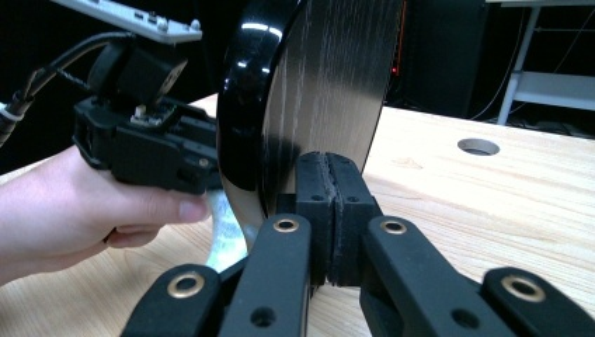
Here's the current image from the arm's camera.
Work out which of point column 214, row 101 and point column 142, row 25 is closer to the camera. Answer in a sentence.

It looks like point column 142, row 25 is nearer.

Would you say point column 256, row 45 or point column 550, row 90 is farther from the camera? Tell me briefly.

Point column 550, row 90, I'd say.

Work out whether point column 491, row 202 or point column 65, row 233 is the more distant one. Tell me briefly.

Point column 491, row 202, by depth.

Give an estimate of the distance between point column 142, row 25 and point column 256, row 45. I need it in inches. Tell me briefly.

approx 4.0 inches

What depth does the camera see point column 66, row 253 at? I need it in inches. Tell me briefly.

Roughly 7.7 inches.

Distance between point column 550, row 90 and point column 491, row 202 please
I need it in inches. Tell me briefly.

approx 61.8 inches

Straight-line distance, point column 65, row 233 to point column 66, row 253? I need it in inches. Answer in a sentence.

I'd say 1.0 inches.

